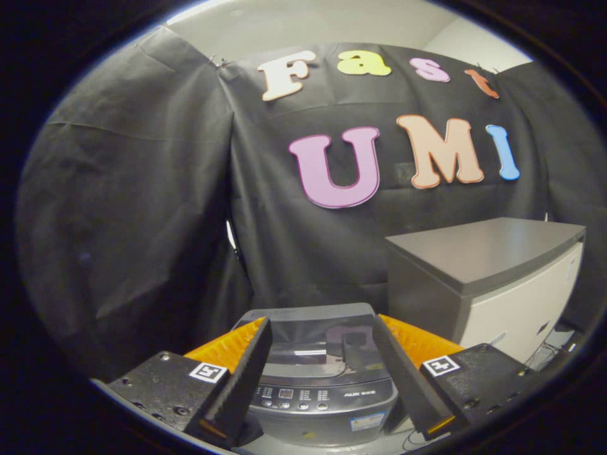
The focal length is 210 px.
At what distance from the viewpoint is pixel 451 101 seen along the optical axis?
1.558ft

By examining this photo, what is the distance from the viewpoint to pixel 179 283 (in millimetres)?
369

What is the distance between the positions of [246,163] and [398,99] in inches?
22.13

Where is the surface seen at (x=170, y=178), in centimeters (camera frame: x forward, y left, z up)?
(38.4, 30.1, 12.8)

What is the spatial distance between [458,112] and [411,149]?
322 millimetres

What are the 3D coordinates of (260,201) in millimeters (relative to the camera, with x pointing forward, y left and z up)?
(606, 128, 90)

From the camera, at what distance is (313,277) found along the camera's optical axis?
1.955 ft

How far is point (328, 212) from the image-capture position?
57.5 cm

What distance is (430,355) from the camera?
0.225 feet

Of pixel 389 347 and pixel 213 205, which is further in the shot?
pixel 213 205

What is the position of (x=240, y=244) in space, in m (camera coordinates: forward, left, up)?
(0.607, 0.192, -0.059)

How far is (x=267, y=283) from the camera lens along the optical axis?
606mm

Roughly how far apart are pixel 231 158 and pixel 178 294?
479 mm

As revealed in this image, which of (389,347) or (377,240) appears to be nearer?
(389,347)

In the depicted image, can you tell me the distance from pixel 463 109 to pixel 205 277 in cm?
105.8

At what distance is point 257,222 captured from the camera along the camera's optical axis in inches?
23.83

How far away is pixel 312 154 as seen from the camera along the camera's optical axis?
573mm

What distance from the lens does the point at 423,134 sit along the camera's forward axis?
51.2 cm

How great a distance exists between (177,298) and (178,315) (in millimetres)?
42

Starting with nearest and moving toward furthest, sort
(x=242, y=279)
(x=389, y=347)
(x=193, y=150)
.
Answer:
(x=389, y=347) → (x=193, y=150) → (x=242, y=279)

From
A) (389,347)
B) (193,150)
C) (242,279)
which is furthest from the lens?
(242,279)

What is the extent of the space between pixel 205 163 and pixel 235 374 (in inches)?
22.27
